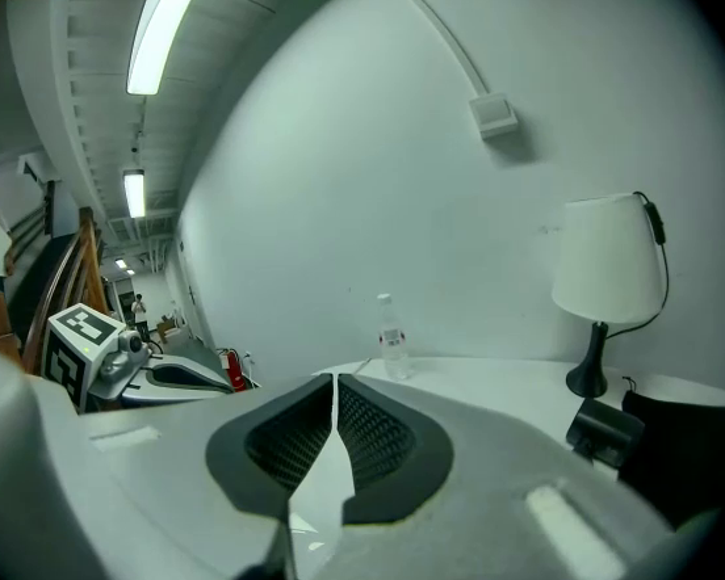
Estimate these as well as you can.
What's the camera depth reading for the surface at (213, 217)?
125.5 centimeters.
Please report the distance between the lens and the surface at (350, 412).
9.1 centimeters.
What distance is the surface at (374, 210) from the camera at?
54.6 centimeters.
Which one is closer up, the surface at (321, 424) or the surface at (378, 339)?
The surface at (321, 424).
Which is nearer to the camera, would you say: the surface at (260, 269) or the surface at (204, 391)?
The surface at (204, 391).
